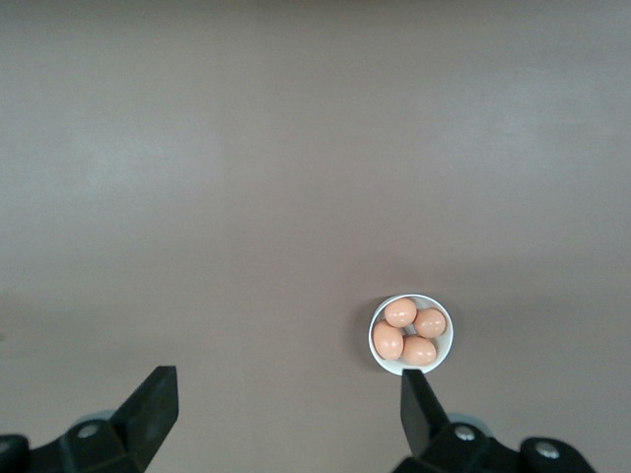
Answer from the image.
Operator: How much more must the gripper move forward for its fingers to be level with the bowl at (444, 340)? Round it.
Robot: ~0.35 meters.
Operator: Which side of the fingers is the bowl at (444, 340) on, and how far over? Round it.
Robot: Right: 0.19 meters.
Operator: How far apart sideways are the gripper tips and the egg at (386, 337), and in what direction? Round it.
Robot: Right: 0.11 meters.
